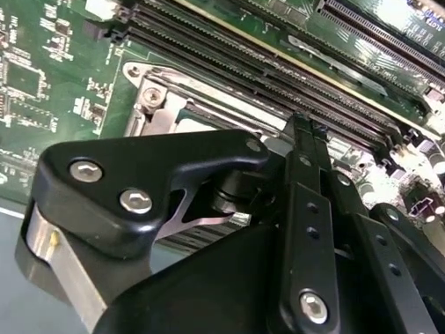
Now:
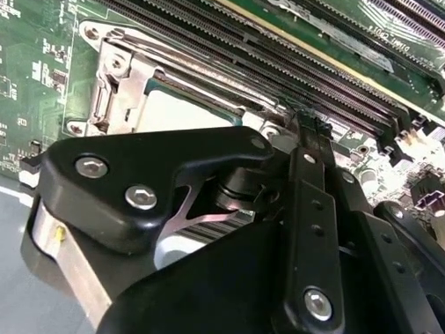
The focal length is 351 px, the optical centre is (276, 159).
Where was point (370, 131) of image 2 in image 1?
[368, 147]
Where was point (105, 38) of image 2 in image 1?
[145, 75]
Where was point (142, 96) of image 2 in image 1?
[172, 124]
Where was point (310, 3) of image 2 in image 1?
[318, 44]
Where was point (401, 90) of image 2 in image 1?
[394, 109]
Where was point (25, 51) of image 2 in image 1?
[71, 89]
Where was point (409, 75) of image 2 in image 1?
[399, 98]
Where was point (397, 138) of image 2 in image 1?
[391, 152]
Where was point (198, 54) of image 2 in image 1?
[223, 87]
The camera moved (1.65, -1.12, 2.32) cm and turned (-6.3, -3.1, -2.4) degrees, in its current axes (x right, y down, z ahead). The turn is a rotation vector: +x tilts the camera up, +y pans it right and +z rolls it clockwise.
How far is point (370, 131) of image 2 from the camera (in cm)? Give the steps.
Same point in image 1: (368, 147)
Lens distortion: small
Without the rotation = (368, 147) rotated by (6.3, 3.1, 2.4) degrees = (391, 112)
Shift in x = 391 - 370 = 21 px
Pixels from centre = 391 - 276 = 115 px
Depth = (focal length * move right - pixels from centre * move ahead) / shift = (351 * 1.65 - 115 * 2.32) / 21 = (579.15 - 266.8) / 21 = 312.35 / 21 = 14.9 cm
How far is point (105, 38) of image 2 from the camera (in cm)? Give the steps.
Same point in image 1: (145, 75)
Lens distortion: small
Without the rotation = (145, 75) rotated by (6.3, 3.1, 2.4) degrees = (167, 30)
Shift in x = 167 - 105 = 62 px
Pixels from centre = 167 - 276 = -109 px
Depth = (focal length * move right - pixels from centre * move ahead) / shift = (351 * 1.65 - (-109) * 2.32) / 62 = (579.15 - (-252.88)) / 62 = 832.03 / 62 = 13.4 cm
